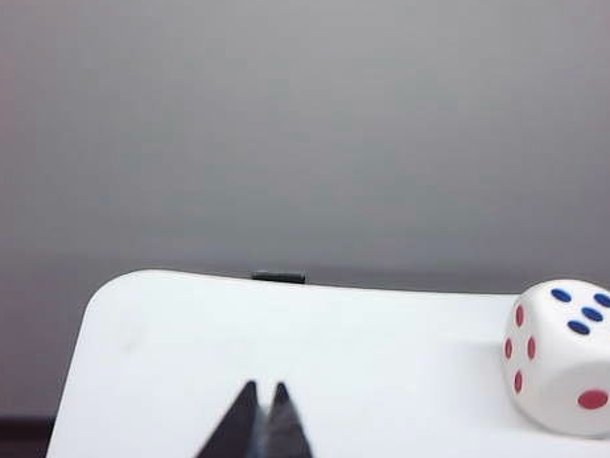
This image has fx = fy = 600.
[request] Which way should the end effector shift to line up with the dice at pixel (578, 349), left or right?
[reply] right
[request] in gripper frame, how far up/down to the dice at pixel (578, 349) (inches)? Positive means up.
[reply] -9.0
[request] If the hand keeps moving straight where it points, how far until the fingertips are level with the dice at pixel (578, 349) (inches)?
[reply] 9.2
